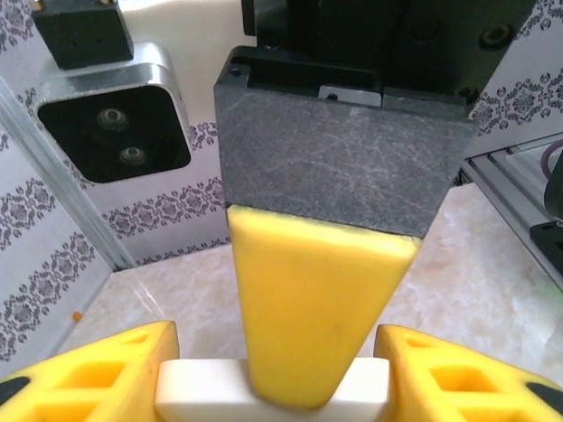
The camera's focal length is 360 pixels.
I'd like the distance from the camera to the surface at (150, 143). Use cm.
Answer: 12.6 centimetres
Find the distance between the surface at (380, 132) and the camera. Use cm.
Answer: 6.8 centimetres
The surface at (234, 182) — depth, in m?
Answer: 0.066 metres
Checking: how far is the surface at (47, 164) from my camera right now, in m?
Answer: 0.678 metres
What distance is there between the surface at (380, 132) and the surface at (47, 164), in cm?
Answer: 77.7 centimetres
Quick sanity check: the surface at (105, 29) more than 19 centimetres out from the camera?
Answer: No
